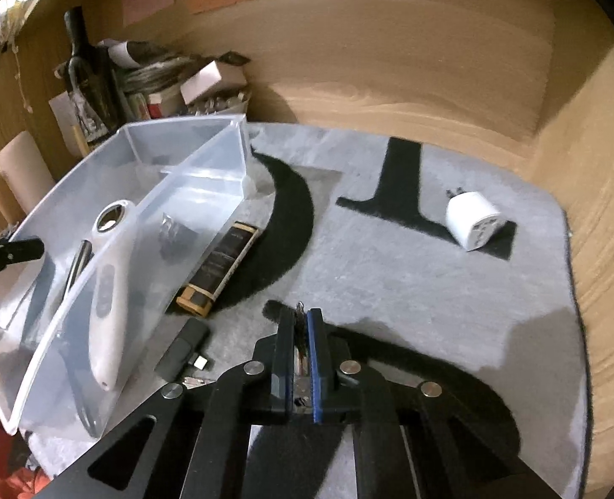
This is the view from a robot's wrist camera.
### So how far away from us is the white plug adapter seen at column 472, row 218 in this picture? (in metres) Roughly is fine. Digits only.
0.16

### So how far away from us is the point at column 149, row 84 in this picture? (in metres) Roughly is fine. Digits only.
0.26

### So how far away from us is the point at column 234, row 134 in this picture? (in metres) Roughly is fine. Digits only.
0.18

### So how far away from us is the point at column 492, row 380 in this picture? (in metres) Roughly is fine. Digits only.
0.12

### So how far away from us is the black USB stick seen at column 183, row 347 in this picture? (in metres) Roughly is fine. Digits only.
0.14

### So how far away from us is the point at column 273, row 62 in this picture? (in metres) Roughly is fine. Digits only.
0.31

